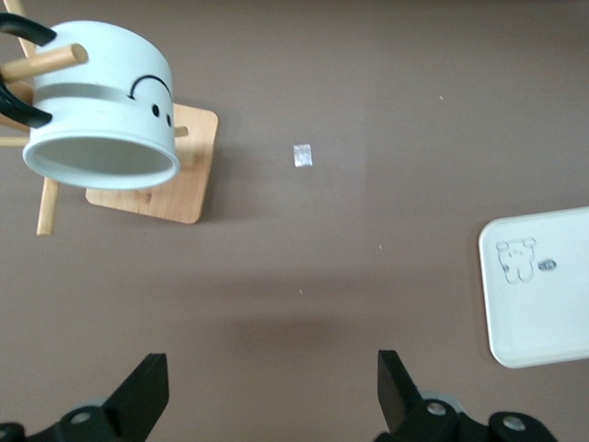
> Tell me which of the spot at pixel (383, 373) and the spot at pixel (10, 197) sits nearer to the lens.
the spot at pixel (383, 373)
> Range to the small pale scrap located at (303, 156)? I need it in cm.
about 50.9 centimetres
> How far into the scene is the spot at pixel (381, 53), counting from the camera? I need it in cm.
about 50.7 centimetres
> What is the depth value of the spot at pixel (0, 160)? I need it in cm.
about 49.9 centimetres
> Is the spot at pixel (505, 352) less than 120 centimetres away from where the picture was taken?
yes
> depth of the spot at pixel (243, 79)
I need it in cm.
about 50.3 centimetres
